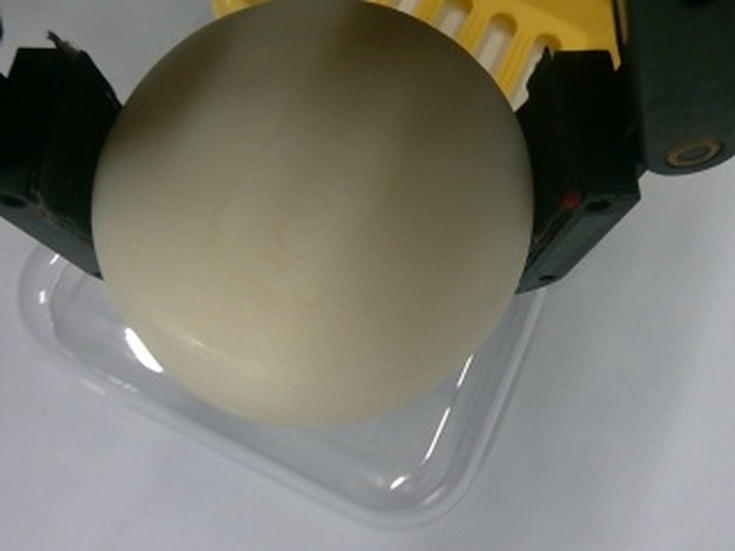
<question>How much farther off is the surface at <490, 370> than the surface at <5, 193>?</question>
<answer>8.9 centimetres</answer>
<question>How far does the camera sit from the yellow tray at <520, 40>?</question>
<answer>17.3 centimetres</answer>
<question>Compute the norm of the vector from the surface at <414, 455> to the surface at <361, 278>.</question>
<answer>9.7 centimetres</answer>
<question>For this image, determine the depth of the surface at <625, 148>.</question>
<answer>6.9 centimetres</answer>
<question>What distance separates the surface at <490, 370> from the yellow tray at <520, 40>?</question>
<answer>11.5 centimetres</answer>
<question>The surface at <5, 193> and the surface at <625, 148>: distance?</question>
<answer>8.6 centimetres</answer>
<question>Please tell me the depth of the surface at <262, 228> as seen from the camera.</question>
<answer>7.0 centimetres</answer>
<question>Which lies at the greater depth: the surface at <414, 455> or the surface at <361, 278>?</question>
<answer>the surface at <414, 455></answer>
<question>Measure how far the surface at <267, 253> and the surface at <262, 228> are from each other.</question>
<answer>0.4 centimetres</answer>
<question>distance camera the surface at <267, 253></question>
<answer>7.0 centimetres</answer>
